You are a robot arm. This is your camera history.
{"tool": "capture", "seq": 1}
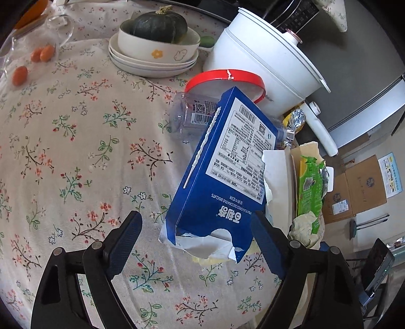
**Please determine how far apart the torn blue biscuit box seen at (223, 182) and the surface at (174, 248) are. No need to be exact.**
0.09m

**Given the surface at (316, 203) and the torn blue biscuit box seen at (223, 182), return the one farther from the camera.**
the surface at (316, 203)

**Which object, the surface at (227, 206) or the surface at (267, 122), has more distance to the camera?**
the surface at (267, 122)

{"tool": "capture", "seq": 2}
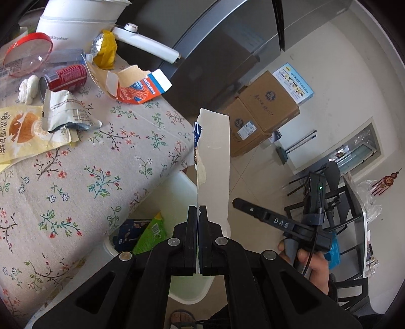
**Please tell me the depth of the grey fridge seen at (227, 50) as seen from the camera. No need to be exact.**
0.48m

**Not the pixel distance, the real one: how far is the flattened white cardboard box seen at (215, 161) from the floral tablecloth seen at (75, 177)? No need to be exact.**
0.17m

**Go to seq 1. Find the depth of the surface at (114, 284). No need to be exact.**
0.11m

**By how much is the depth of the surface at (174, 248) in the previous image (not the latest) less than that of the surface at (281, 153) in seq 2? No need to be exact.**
2.18m

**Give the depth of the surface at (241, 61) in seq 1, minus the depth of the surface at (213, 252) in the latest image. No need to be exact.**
0.13m

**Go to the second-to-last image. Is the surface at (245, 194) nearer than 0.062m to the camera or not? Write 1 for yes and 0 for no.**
0

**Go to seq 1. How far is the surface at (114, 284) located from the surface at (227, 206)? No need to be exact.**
0.15m

